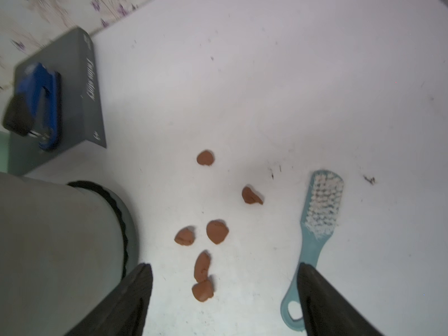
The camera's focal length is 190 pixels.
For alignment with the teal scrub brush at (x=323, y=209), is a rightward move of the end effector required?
Yep
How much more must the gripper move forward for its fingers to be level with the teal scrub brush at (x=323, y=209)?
0.109 m
